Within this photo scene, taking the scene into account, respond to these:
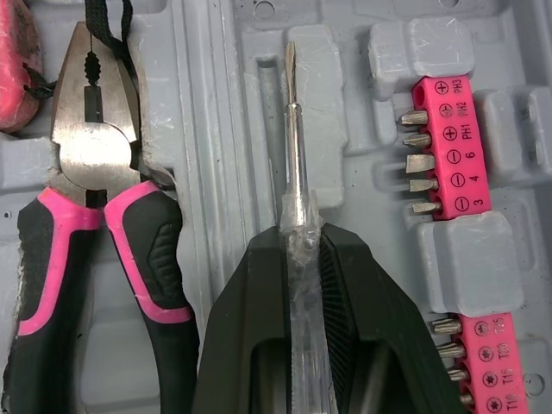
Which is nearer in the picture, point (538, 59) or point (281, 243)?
point (281, 243)

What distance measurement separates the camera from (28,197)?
10.8 centimetres

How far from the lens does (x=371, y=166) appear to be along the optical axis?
0.12 metres

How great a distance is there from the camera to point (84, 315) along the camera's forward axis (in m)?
0.10

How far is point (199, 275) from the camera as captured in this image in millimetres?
100

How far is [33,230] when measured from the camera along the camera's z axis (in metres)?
0.10

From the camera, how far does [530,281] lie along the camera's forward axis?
0.12 metres

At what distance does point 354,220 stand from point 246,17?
0.08 metres

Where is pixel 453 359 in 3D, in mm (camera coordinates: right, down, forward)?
(57, 49, 107)

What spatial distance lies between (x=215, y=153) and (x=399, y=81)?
0.07m

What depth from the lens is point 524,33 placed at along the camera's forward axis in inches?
4.57

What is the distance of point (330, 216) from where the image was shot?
112 millimetres

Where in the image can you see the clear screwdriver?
(295,146)

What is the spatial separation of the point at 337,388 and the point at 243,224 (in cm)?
5.1

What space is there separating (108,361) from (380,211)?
0.324 feet

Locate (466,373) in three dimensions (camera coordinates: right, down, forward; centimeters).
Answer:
(5.9, 5.1, 10.3)
